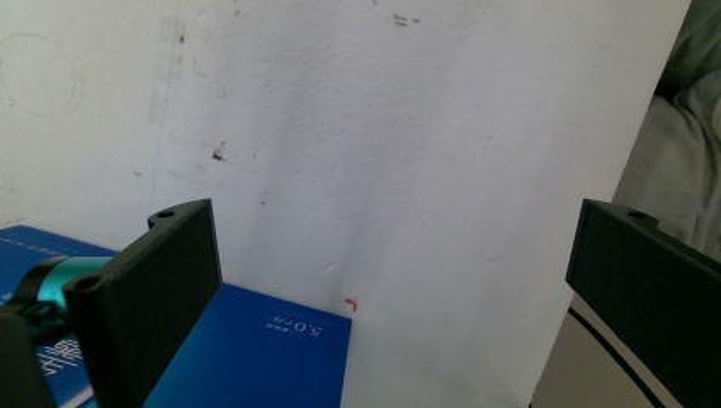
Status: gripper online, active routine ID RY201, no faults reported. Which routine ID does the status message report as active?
The active routine ID is RY201.
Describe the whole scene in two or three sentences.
A gripper with two black jaws is held over a white surface that has dark marks and scuffs on it. A flat blue item with pale printing lies at the lower left, partly hidden by the left jaw. Crumpled grey fabric can be seen beyond the surface on the right.
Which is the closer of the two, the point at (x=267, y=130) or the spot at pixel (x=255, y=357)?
spot at pixel (x=255, y=357)
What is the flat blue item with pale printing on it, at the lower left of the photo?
It looks like a book or a box with a blue cover.
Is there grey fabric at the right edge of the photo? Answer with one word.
Yes
